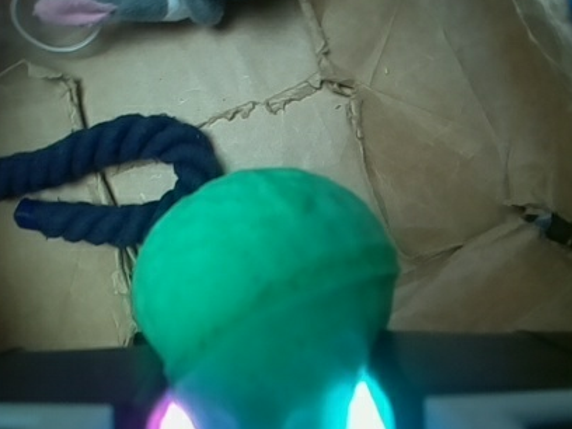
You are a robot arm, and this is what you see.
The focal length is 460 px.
Looking at this photo, what's the depth of the surface at column 425, row 32? Roughly is fine. Tell me briefly.

Looks like 18 cm.

Looking at this photo, what's the depth of the surface at column 501, row 89? Roughly is fine. Tell me briefly.

Looks like 18 cm.

Looking at this photo, what's the depth of the surface at column 461, row 272? Roughly is fine. Tell me briefly.

Looks like 19 cm.

Looking at this photo, what's the depth of the surface at column 485, row 267? Roughly is fine. Tell me briefly.

Looks like 18 cm.

Looking at this photo, what's the depth of the surface at column 431, row 4? Roughly is fine. Tell me briefly.

Looks like 18 cm.

